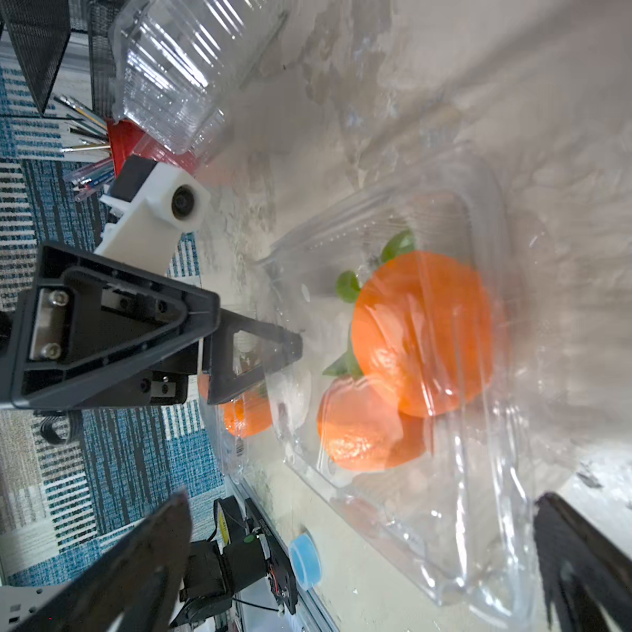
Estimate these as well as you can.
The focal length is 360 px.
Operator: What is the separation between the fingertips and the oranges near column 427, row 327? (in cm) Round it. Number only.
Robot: 8
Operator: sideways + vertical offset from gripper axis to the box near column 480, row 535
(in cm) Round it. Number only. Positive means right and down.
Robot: (+6, +10)
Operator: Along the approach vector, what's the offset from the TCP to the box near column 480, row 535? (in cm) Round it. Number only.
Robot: 6
